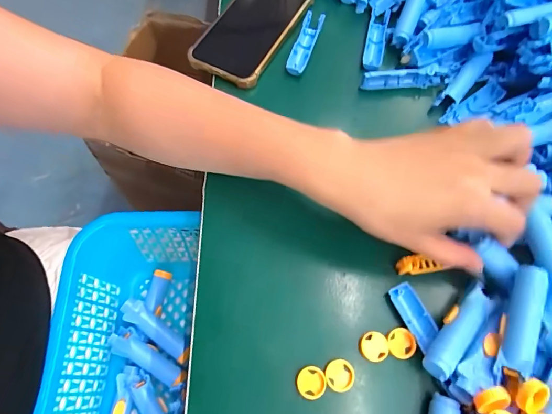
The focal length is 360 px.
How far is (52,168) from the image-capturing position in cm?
119.5

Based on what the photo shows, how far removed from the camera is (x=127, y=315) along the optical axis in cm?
34.2

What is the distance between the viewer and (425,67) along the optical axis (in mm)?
338

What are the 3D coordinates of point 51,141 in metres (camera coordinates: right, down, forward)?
(-0.738, -0.214, 1.174)

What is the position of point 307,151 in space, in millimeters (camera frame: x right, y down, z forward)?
(21, -36, 230)

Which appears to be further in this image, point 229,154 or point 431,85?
point 431,85

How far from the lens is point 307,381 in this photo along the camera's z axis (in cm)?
24.3

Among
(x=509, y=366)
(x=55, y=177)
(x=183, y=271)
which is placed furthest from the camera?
(x=55, y=177)

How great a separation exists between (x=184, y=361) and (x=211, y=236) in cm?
13.7

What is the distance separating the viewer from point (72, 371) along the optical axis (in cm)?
29.8

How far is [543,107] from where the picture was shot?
288 millimetres

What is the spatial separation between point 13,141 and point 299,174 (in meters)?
1.280

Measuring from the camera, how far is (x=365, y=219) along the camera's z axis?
22.4cm

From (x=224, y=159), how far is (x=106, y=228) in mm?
147

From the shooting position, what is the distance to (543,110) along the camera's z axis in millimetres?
287

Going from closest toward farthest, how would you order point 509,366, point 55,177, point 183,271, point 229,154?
point 509,366 → point 229,154 → point 183,271 → point 55,177

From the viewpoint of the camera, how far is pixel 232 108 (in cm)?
26.2

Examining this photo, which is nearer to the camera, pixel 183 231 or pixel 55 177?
pixel 183 231

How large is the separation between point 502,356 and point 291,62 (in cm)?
29.2

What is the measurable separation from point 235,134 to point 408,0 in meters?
0.261

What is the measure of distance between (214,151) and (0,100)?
139 millimetres

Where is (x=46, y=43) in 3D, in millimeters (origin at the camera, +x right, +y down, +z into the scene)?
(-158, -113, 246)

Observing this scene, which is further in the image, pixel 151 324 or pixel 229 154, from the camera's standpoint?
pixel 151 324
